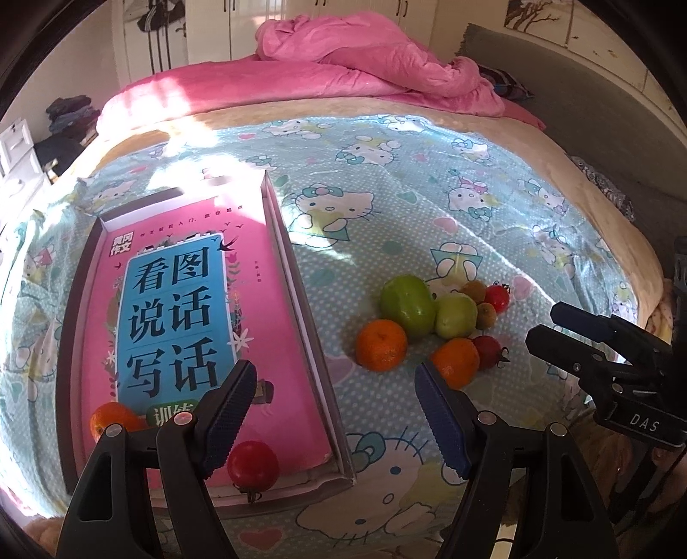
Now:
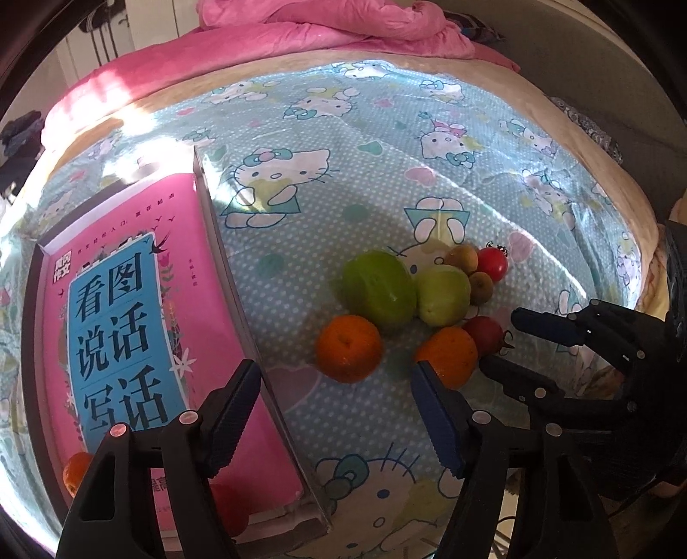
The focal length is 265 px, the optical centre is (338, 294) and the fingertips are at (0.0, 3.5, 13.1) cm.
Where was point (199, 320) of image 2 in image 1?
[260, 308]
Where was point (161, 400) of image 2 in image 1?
[214, 368]
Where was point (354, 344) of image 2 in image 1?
[389, 338]
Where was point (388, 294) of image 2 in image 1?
[415, 307]
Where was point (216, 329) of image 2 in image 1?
[275, 317]
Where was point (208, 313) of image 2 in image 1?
[270, 305]
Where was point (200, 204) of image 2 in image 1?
[268, 219]
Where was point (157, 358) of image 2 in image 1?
[217, 333]
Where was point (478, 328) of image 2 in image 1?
[481, 343]
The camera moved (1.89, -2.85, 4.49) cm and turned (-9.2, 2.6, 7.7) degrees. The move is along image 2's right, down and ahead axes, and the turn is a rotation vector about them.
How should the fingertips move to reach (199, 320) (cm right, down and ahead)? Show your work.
Match in image 1: (260, 308)
Lens distortion: too large to triangulate
Depth: about 15.1 cm
Right of the camera: about -8.8 cm
Down from the camera: about 1.6 cm
From the fingertips = (right, down, depth) - fingertips = (-8.8, 1.6, 15.1) - (0.0, 3.5, 13.1) = (-8.8, -1.9, 2.0) cm
Between the fingers? no
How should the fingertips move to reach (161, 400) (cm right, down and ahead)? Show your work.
Match in image 1: (214, 368)
Lens distortion: too large to triangulate
Depth: about 12.7 cm
Right of the camera: about -10.9 cm
Down from the camera: about 6.5 cm
From the fingertips = (right, down, depth) - fingertips = (-10.9, 6.5, 12.7) - (0.0, 3.5, 13.1) = (-10.9, 3.0, -0.4) cm
Between the fingers? no
